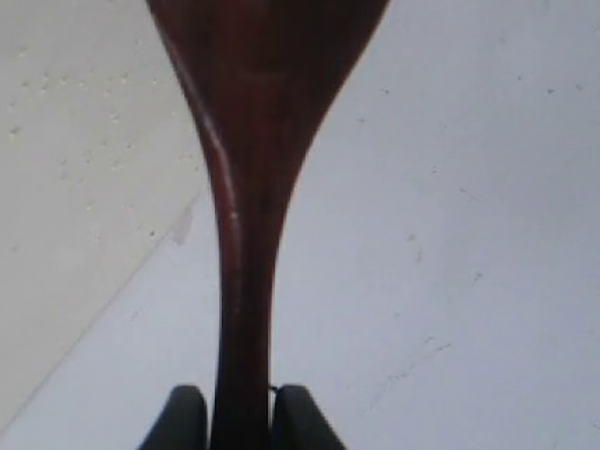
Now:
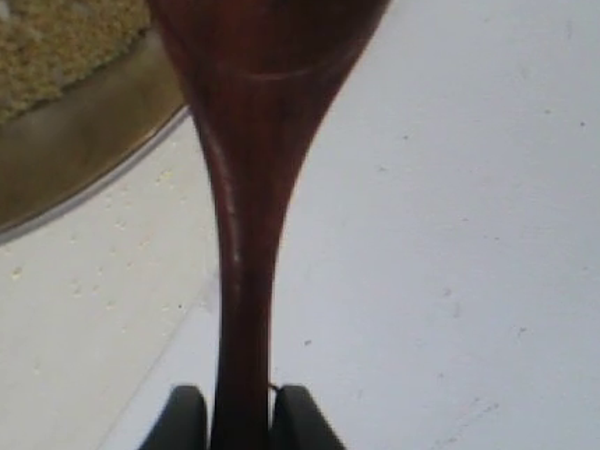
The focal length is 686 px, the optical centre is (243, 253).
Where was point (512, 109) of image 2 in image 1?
[488, 72]
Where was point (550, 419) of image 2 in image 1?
[496, 361]
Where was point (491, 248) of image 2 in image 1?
[457, 198]
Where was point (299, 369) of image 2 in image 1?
hidden
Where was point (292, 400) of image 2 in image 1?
on the gripper
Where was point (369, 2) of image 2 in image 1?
on the gripper
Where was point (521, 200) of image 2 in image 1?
[488, 156]
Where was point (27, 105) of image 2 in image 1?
out of view
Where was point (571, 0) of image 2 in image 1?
out of view
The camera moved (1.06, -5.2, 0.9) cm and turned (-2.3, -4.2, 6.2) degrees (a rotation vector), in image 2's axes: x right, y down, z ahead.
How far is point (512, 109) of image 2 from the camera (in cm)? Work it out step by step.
In image 1: (488, 72)
Lens distortion: small
With the camera's turn undone = (488, 72) rotated by (2.3, 4.2, -6.2) degrees = (526, 7)
Parallax in y = 7 - 109 = -102 px
Pixels from centre = 7 - 253 = -246 px
Depth = (focal length · move down - pixels from centre · move ahead) / parallax = (686 · (-5.2) - (-246) · 0.9) / (-102) = (-3567.2 - (-221.4)) / (-102) = -3345.8 / (-102) = 32.8 cm
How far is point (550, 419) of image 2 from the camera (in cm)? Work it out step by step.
In image 1: (496, 361)
Lens distortion: small
With the camera's turn undone = (496, 361) rotated by (2.3, 4.2, -6.2) degrees = (562, 305)
Parallax in y = 305 - 419 = -114 px
Pixels from centre = 305 - 253 = 52 px
Depth = (focal length · move down - pixels from centre · move ahead) / parallax = (686 · (-5.2) - 52 · 0.9) / (-114) = (-3567.2 - 46.8) / (-114) = -3614 / (-114) = 31.7 cm
